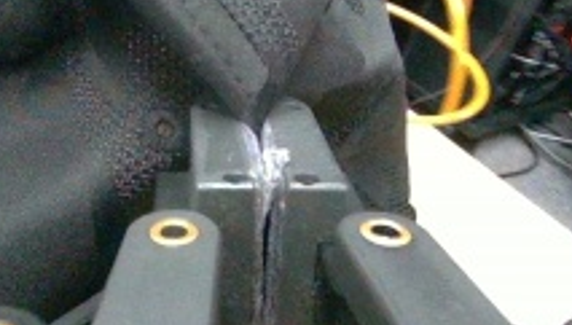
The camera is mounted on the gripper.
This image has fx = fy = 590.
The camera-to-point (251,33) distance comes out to 10 cm.
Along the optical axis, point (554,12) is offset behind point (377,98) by 191 cm.
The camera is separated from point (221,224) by 8 cm.
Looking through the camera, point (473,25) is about 170 cm away.
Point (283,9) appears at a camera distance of 11 cm.
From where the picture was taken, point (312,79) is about 13 cm away.
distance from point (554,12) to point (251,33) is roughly 219 cm
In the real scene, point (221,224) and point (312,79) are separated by 5 cm, point to point.
